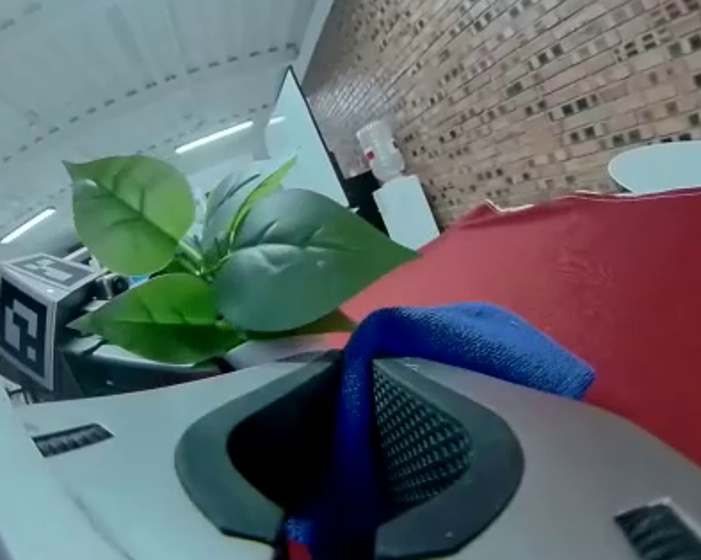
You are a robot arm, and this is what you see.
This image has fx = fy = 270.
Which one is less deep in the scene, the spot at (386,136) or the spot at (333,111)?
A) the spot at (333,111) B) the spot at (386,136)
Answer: B) the spot at (386,136)
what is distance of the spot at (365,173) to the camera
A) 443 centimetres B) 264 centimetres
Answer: B) 264 centimetres
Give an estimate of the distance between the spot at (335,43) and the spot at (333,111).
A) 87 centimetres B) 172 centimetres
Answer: A) 87 centimetres
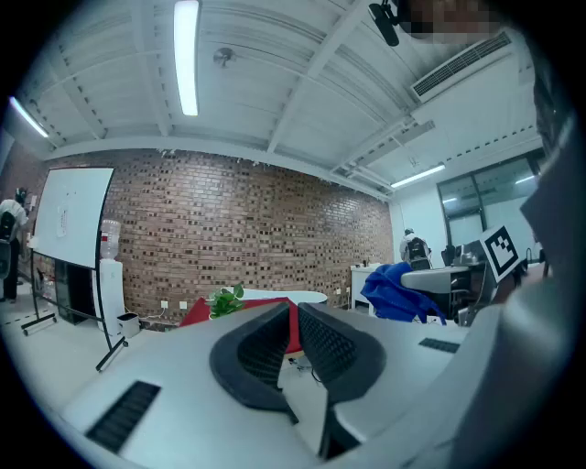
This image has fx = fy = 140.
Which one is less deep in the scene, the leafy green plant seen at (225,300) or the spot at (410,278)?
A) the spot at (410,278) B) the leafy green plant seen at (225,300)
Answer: A) the spot at (410,278)
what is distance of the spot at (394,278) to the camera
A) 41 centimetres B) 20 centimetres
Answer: B) 20 centimetres
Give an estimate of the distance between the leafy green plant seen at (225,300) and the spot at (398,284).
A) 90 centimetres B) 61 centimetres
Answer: B) 61 centimetres
